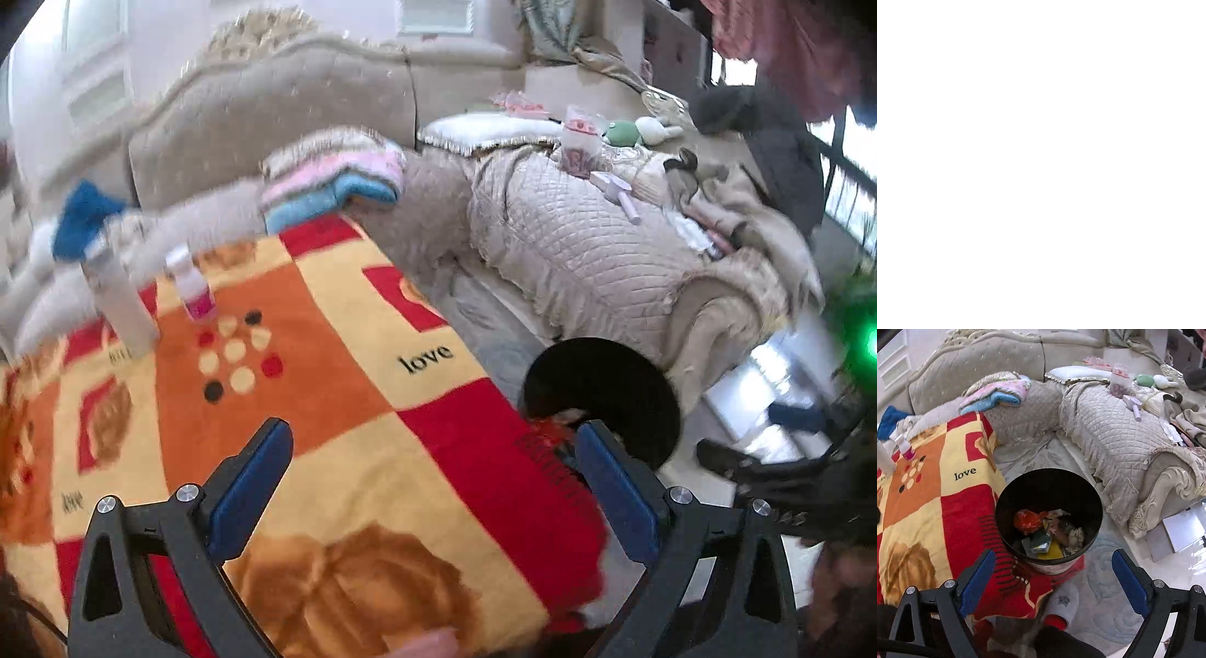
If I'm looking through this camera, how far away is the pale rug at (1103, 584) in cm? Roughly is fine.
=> 57 cm
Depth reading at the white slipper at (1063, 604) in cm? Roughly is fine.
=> 49 cm
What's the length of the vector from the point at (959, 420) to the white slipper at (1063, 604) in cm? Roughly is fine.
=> 86 cm
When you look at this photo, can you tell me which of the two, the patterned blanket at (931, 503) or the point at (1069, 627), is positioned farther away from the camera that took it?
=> the point at (1069, 627)
